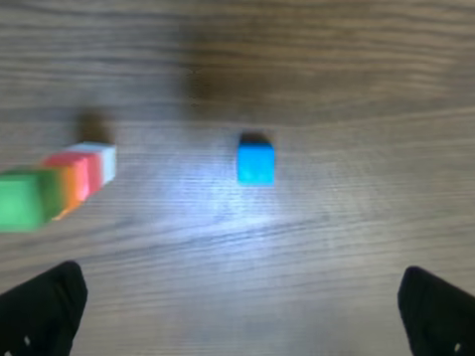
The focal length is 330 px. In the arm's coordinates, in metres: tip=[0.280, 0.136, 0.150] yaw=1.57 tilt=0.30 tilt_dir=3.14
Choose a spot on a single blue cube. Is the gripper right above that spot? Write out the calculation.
Single blue cube: pixel (254, 161)
Where the gripper would land: (244, 187)
Offset right in the image ≈ 0.008 m
Offset up in the image ≈ 0.019 m
Image right, in the arm's axes = (cos(yaw), sin(yaw)) = (cos(1.57), sin(1.57)) = (0.001, 1.000)
Image up, in the arm's axes = (-sin(yaw), cos(yaw)) = (-1.000, 0.001)
Move = offset right · image right + offset up · image up = 0.008 · (0.001, 1.000) + 0.019 · (-1.000, 0.001) = (-0.019, 0.008) m
Target = tip + move = (0.280, 0.136) + (-0.019, 0.008) = (0.261, 0.144) m
Length of the move = √((-0.019)² + 0.008²) = 0.021 m
Lined up (within 0.02 m)? 0.021 ≥ 0.02, so no
